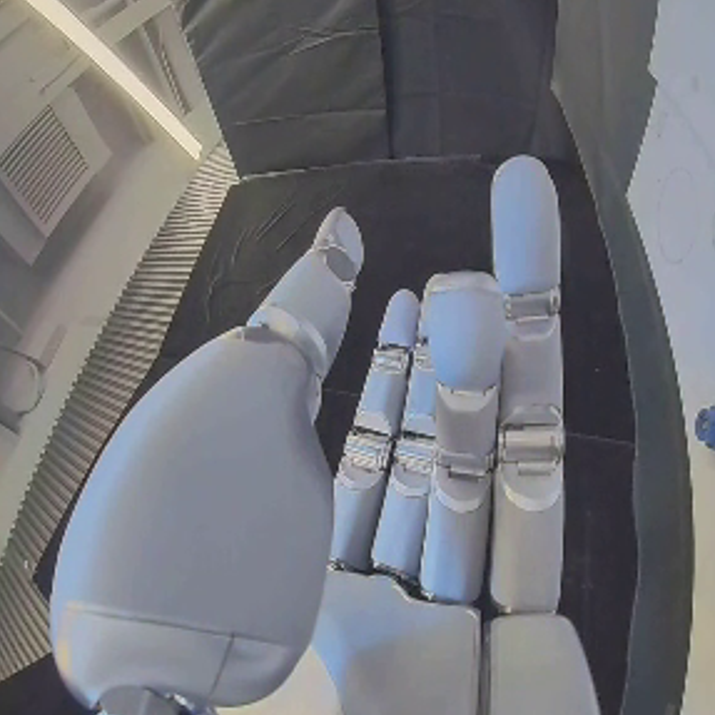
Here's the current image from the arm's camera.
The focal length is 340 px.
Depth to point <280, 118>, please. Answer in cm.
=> It's roughly 117.1 cm from the lens.
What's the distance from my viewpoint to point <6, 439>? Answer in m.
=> Maybe 1.135 m.
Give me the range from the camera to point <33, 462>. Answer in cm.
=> Approximately 116.2 cm.
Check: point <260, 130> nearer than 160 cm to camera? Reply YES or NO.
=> YES
